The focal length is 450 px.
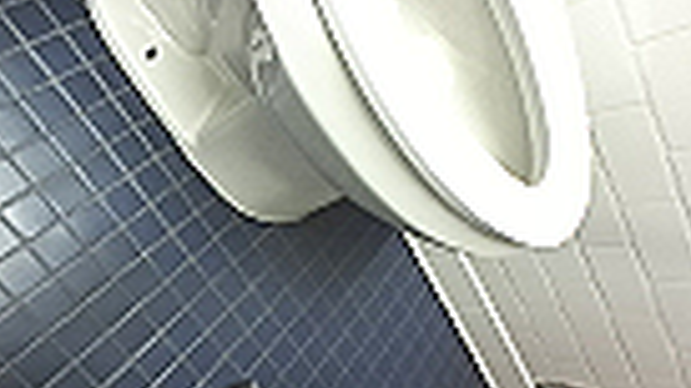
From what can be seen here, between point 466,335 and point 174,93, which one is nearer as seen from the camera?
point 174,93

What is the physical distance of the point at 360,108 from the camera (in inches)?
15.74

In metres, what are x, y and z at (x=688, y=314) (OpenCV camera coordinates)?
(0.583, 0.207, 0.791)

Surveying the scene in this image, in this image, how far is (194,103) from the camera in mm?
665

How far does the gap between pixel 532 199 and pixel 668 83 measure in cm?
30.4

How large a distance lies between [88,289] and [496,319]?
859 millimetres

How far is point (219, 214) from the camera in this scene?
2.321 ft

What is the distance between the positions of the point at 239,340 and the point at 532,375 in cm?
74.0

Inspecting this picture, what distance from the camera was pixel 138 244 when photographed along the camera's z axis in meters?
0.616

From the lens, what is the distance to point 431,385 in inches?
39.19

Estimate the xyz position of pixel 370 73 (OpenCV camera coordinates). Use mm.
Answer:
(20, -98, 377)

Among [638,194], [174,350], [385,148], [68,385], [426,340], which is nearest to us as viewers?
[385,148]

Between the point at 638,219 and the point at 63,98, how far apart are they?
88.0 cm

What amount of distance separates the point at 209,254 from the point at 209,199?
0.087 m

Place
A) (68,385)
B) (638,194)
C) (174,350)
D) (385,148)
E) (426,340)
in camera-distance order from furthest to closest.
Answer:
(426,340) → (638,194) → (174,350) → (68,385) → (385,148)

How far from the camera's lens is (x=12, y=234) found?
20.32 inches

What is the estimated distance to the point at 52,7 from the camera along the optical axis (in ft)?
1.941

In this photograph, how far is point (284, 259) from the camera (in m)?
0.779

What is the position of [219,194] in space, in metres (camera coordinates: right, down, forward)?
(-0.202, 0.000, 0.714)

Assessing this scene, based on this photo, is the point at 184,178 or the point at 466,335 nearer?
the point at 184,178

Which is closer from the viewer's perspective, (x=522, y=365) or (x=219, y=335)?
(x=219, y=335)

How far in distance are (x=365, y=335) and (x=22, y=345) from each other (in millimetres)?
578

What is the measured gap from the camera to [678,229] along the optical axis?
2.394 ft
